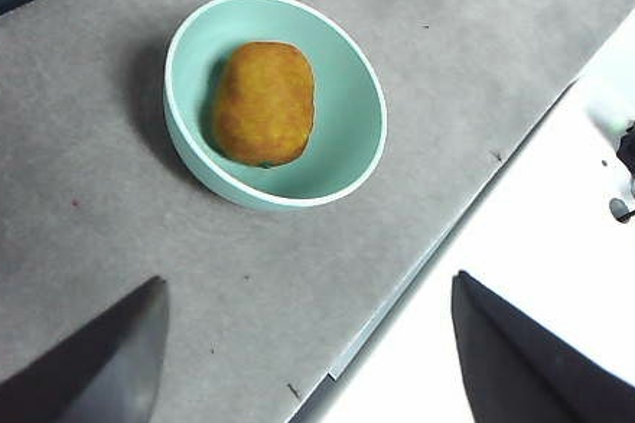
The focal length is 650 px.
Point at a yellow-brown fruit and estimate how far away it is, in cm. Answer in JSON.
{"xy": [261, 100], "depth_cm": 33.6}
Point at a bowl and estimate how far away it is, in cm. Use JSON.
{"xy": [348, 97], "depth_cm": 37.6}
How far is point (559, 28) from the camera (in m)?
0.552
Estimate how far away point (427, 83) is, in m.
0.457
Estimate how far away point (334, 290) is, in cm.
35.8
